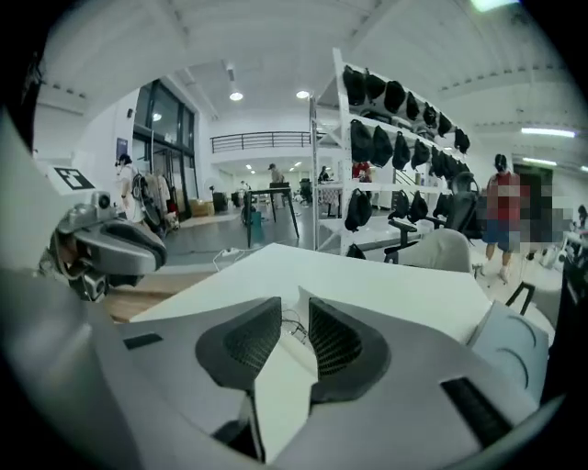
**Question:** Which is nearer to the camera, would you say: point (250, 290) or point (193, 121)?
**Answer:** Point (250, 290) is in front.

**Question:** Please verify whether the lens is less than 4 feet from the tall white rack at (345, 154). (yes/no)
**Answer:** yes

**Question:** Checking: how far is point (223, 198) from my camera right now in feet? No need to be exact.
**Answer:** I'd estimate 19 feet.

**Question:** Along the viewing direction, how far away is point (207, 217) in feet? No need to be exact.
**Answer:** The camera is 15 feet from point (207, 217).

